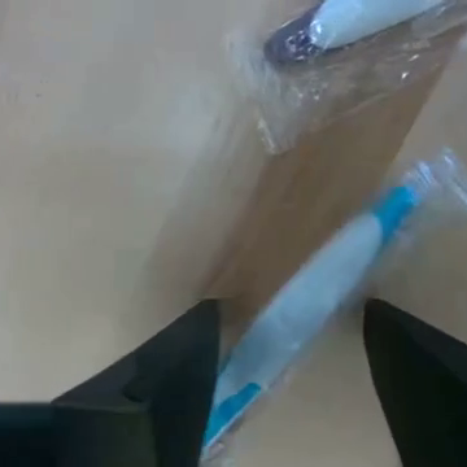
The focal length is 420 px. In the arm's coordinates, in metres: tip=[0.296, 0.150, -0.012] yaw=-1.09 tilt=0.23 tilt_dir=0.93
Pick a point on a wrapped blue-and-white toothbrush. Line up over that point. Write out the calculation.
Wrapped blue-and-white toothbrush: at (317, 292)
Spot straight below the gripper: (299, 310)
Error right in the image ≈ 0.005 m
Error up in the image ≈ 0.007 m
Image right, in the arm's axes = (cos(yaw), sin(yaw)) = (cos(-1.09), sin(-1.09)) = (0.462, -0.887)
Image up, in the arm's axes = (-sin(yaw), cos(yaw)) = (0.887, 0.462)
Move = error right × image right + error up × image up = 0.005 × (0.462, -0.887) + 0.007 × (0.887, 0.462) = (0.009, -0.001) m
Goal = tip + move = (0.296, 0.150) + (0.009, -0.001) = (0.305, 0.149) m
Length of the move = √(0.009² + (-0.001)²) = 0.009 m
Lined up to begin with (within 0.02 m)? 0.009 < 0.02, so yes
